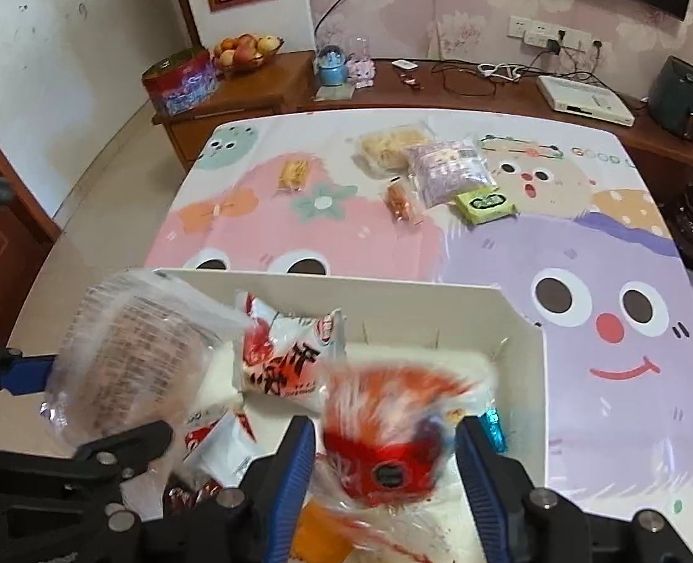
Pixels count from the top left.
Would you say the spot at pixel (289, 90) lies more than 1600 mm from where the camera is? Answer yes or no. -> no
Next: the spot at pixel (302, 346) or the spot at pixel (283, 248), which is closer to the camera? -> the spot at pixel (302, 346)
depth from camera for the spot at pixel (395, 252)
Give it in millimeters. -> around 380 mm
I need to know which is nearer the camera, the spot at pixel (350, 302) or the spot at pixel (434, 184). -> the spot at pixel (350, 302)
